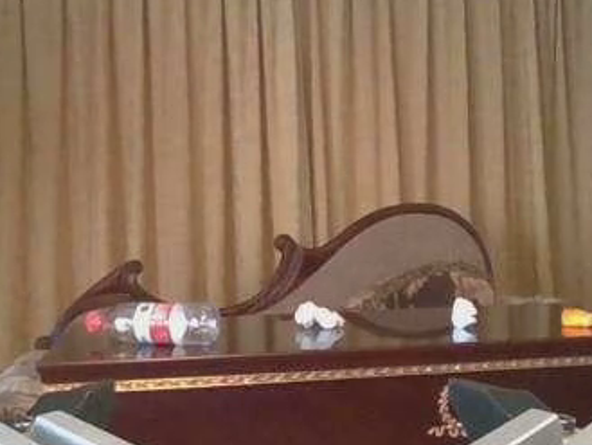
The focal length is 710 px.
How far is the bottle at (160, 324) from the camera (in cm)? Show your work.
Physical size ≈ 21.1 cm
Edge pixels: (85, 324), (220, 324)
Apparent size = 220 - 85 = 135 px
Distance from the camera = focal length × physical size / apparent size = 710 × 21.1 / 135 = 111.0 cm
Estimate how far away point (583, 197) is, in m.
3.439
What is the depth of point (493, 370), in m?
1.030
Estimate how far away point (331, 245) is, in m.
2.663
